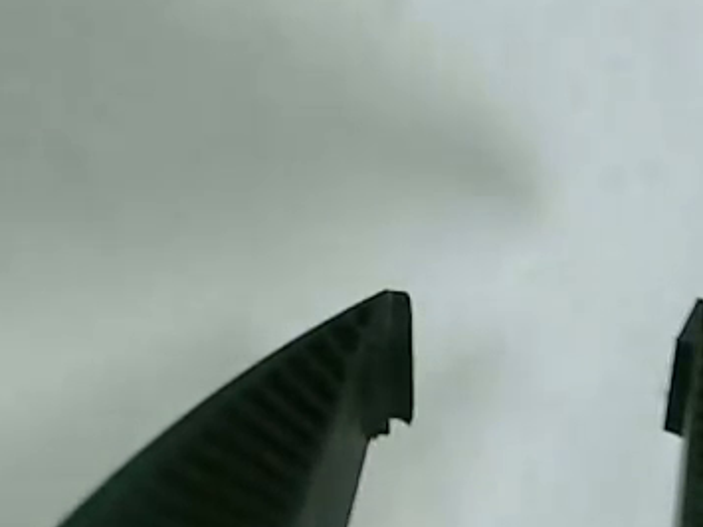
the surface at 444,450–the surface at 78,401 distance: 2.5 inches
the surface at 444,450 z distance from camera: 6.4 inches
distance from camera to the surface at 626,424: 6.4 inches
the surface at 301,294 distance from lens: 6.2 inches
